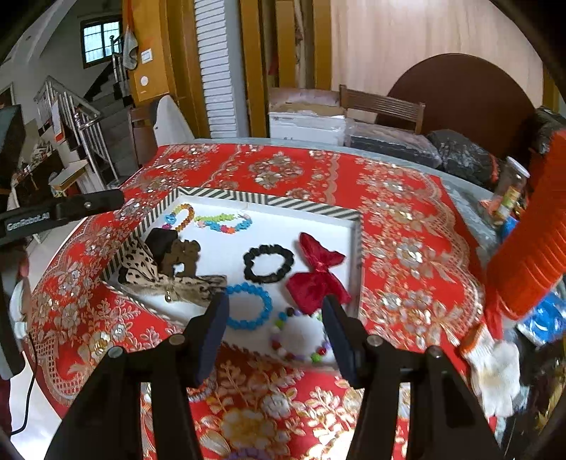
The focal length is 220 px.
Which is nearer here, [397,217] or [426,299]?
[426,299]

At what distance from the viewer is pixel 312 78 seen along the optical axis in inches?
33.64

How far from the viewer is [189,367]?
0.064 meters

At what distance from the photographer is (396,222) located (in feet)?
1.115

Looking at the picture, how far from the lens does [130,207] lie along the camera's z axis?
41.4cm

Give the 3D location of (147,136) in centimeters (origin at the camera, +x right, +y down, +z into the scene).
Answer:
(-77.5, -65.2, 105.6)

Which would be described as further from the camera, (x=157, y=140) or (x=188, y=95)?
(x=157, y=140)

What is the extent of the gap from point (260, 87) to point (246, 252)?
1002mm

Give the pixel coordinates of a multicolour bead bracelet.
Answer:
(301, 336)

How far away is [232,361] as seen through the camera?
200mm

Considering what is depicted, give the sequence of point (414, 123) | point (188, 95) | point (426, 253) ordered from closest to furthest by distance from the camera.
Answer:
1. point (426, 253)
2. point (414, 123)
3. point (188, 95)

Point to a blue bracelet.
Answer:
[248,306]

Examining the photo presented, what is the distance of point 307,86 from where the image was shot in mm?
913

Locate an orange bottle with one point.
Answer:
[531,255]

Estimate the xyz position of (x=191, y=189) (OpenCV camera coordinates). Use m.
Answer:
(-0.152, -0.097, 0.373)

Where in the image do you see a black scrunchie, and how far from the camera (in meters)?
(269, 264), 0.287 meters

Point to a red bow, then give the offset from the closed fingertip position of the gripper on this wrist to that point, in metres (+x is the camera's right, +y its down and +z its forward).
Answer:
[317, 276], offset (0.048, 0.002, 0.111)

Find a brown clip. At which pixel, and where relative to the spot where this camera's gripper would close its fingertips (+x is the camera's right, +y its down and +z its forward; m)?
[184, 257], offset (-0.123, -0.016, 0.150)

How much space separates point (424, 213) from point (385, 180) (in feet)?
0.406

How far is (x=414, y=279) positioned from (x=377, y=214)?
143mm

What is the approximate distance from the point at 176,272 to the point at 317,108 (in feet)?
2.668

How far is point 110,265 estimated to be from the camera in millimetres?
251

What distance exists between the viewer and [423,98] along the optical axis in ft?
2.257
